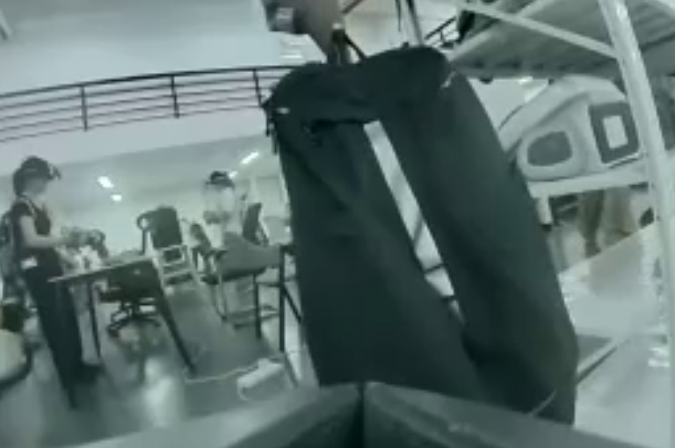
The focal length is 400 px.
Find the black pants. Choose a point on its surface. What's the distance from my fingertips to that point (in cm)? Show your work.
Where the fingertips would meet: at (336, 379), depth ~ 10.7 cm
Black pants: at (404, 241), depth ~ 44.6 cm
Ahead = object depth - fingertip depth = 44.6 - 10.7 = 33.9 cm
Right of the fingertips ~ 5.7 cm
Down from the fingertips ~ 0.2 cm
Straight-line distance = sqrt(ahead**2 + right**2 + down**2) = sqrt(33.9**2 + 5.7**2 + 0.2**2) = 34.4 cm
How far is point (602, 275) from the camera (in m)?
1.23
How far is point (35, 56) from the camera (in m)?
4.76
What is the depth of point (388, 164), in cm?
53.2
